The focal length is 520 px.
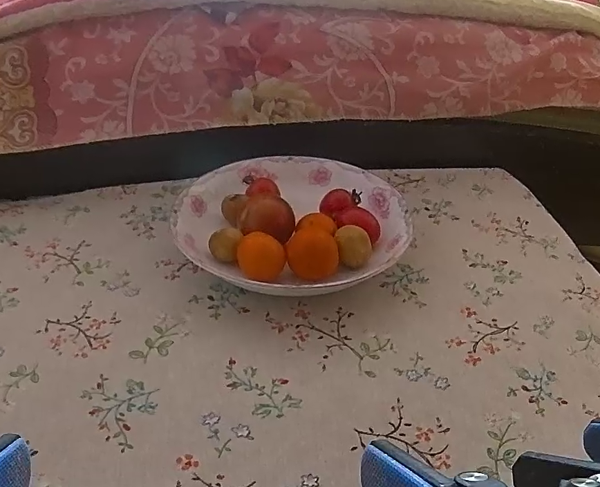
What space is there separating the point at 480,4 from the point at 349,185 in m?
0.247

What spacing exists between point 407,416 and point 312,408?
54mm

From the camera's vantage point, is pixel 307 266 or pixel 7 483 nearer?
pixel 7 483

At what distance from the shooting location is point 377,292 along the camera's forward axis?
1.189 feet

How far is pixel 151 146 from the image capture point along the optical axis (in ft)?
1.525

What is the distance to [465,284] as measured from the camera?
1.223 feet

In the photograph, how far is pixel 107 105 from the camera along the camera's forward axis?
0.447 m

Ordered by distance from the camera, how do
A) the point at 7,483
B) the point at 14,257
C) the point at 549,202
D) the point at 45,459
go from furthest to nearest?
the point at 549,202 → the point at 14,257 → the point at 45,459 → the point at 7,483

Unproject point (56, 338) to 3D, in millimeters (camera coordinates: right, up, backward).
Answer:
(-159, -60, -308)

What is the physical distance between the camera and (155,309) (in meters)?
0.337

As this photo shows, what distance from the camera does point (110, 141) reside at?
1.489 ft

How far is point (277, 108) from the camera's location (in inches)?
18.45

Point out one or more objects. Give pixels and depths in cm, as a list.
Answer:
- bowl (397, 218): 39.2 cm
- tabletop (77, 342): 30.7 cm
- big dark red fruit (267, 216): 36.6 cm
- bed (269, 65): 45.9 cm

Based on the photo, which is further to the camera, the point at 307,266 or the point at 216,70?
the point at 216,70

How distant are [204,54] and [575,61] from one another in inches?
15.41

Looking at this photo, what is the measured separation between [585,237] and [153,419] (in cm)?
57.7

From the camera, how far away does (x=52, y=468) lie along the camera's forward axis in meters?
0.228

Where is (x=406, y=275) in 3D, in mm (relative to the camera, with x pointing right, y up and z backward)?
(79, -22, -378)
